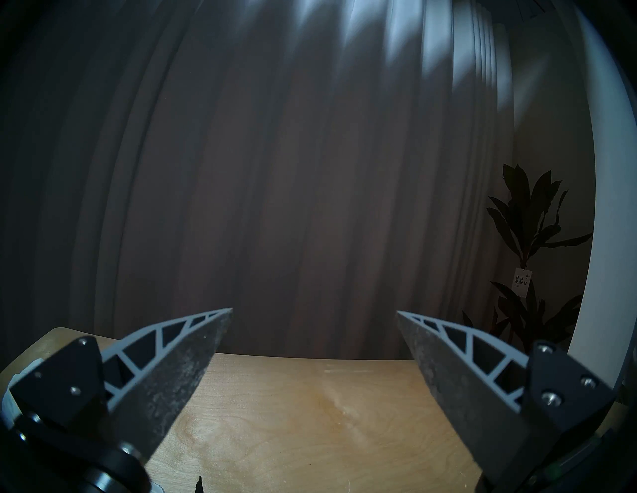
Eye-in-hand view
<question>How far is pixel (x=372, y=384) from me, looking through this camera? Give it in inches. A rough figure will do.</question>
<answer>17 inches</answer>
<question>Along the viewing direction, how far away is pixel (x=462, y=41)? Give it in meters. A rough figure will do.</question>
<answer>1.18 meters</answer>
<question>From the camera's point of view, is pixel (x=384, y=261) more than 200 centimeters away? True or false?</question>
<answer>false</answer>
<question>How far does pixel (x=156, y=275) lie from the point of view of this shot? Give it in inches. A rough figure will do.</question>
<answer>33 inches</answer>
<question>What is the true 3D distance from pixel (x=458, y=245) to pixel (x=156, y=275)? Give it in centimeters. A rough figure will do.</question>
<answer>138 centimeters</answer>
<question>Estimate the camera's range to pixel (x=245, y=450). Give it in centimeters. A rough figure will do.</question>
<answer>23 centimeters</answer>
